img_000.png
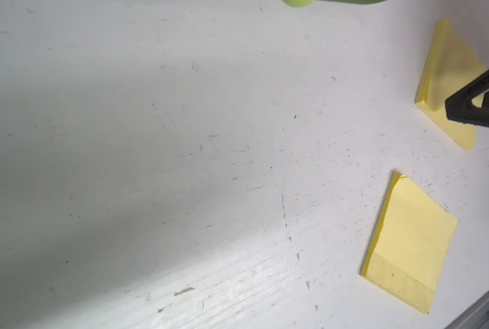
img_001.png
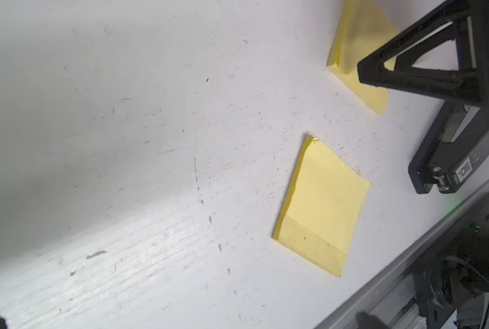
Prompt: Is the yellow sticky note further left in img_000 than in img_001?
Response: no

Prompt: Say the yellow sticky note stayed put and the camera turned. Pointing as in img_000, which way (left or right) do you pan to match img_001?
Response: right

